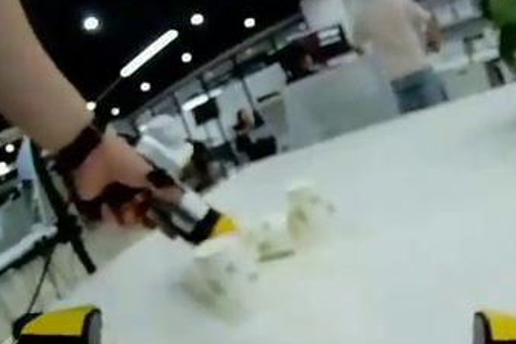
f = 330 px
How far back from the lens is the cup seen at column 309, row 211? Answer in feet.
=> 1.4
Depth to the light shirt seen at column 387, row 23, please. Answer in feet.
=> 7.2
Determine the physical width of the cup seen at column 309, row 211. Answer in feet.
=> 0.2
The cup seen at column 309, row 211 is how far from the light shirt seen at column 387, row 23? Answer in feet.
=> 7.4
